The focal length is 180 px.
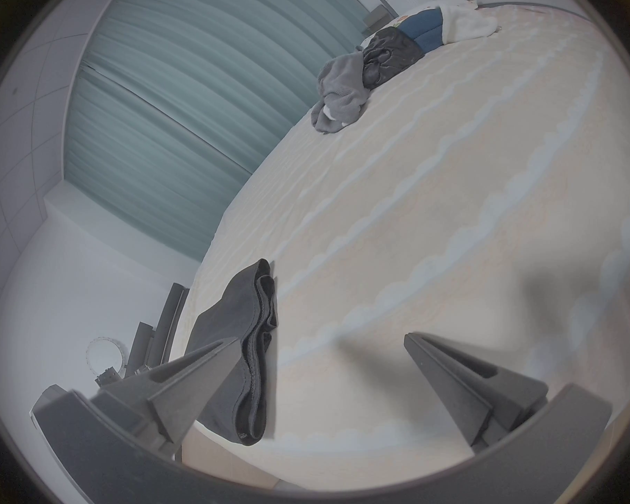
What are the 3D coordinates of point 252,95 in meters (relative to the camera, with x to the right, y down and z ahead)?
(-0.502, -1.226, 1.090)

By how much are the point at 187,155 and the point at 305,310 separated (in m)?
1.94

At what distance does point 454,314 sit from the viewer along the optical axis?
2.96 inches

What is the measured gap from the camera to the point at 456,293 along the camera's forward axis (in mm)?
79

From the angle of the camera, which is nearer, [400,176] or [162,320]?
[400,176]

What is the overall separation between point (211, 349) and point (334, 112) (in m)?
0.41

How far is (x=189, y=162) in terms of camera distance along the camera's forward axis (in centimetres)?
139.9

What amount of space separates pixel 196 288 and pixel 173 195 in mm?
1523

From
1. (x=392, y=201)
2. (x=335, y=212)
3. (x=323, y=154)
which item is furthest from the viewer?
(x=323, y=154)

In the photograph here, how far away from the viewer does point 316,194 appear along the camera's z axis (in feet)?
0.84

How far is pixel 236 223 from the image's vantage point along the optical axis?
66.6cm

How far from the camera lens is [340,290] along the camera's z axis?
14.2 cm

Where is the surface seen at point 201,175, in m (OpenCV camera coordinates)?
(-1.121, -0.750, 1.509)

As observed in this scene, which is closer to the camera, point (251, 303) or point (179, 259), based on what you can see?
point (251, 303)

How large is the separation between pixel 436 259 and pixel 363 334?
0.215ft

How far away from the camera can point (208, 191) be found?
1.64 meters

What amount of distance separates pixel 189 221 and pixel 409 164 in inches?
92.28

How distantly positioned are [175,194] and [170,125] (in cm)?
73.5

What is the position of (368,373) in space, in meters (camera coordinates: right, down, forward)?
(0.032, 0.073, 0.093)

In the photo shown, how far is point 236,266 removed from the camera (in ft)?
1.30

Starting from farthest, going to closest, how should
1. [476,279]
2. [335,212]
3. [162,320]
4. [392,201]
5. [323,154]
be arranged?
[162,320]
[323,154]
[335,212]
[392,201]
[476,279]

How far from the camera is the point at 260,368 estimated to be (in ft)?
0.49

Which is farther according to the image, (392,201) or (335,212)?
(335,212)
